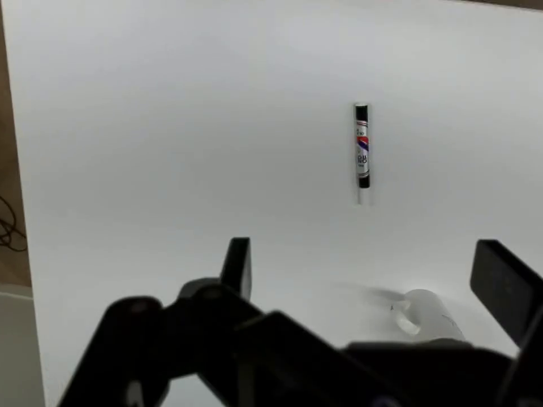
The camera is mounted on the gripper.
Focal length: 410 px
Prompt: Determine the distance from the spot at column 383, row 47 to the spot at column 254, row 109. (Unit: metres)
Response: 0.185 m

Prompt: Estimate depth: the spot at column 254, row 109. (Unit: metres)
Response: 0.569 m

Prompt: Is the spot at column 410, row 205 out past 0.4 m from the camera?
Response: Yes

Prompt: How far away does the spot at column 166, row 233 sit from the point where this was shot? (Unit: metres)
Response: 0.650 m

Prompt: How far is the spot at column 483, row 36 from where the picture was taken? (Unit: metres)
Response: 0.511 m

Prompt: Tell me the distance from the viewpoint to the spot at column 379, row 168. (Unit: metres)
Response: 0.580 m

